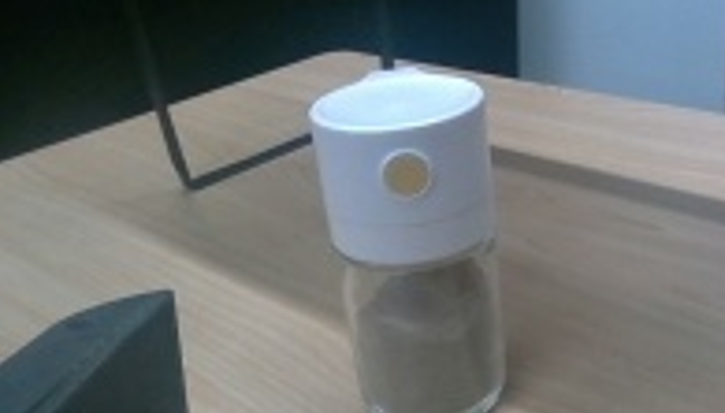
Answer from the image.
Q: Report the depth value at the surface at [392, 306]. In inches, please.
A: Roughly 14in from the viewpoint.
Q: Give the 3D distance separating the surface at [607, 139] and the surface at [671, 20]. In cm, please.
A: Close to 125cm.
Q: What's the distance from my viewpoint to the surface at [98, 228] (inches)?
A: Its depth is about 26in.
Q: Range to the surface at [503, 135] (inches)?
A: The surface at [503, 135] sits about 29in away.
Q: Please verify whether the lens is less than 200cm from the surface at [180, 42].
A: Yes.
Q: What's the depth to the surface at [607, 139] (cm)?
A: Looks like 70cm.
